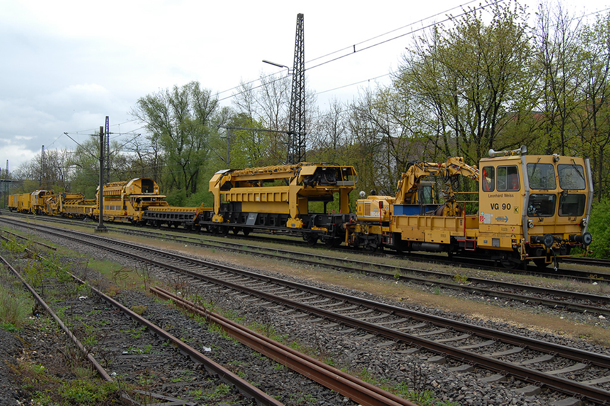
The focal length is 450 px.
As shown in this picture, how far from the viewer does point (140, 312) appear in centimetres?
826

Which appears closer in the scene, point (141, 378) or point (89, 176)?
point (141, 378)

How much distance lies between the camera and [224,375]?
5238 mm

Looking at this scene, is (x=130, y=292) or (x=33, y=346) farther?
(x=130, y=292)

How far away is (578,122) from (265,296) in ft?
60.6

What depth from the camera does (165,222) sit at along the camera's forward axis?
32.0 meters

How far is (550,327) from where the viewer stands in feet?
24.2

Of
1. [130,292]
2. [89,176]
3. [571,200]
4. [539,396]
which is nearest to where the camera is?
[539,396]

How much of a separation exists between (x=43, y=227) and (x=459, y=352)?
3297cm

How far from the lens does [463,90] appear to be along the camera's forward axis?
21.9 m

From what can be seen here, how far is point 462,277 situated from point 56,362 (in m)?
8.62

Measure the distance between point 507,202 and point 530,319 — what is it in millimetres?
4786

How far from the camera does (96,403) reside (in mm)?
4645

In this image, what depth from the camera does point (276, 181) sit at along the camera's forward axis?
29.1m

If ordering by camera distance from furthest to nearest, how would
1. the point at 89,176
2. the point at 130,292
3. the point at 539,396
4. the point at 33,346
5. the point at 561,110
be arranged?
the point at 89,176 > the point at 561,110 > the point at 130,292 > the point at 33,346 > the point at 539,396

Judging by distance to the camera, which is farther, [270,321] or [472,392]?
[270,321]

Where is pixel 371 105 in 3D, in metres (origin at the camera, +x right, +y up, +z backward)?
(4.12, 6.04, -27.67)

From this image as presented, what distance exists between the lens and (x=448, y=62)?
70.7 feet

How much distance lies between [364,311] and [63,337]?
5004 mm

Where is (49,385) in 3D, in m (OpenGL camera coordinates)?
(-2.88, -2.06, -5.04)

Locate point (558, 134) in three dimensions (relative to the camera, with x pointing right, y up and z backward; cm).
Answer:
(1116, 300, -1966)

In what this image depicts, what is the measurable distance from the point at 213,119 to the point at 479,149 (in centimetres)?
3379

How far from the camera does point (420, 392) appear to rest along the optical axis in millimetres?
4875
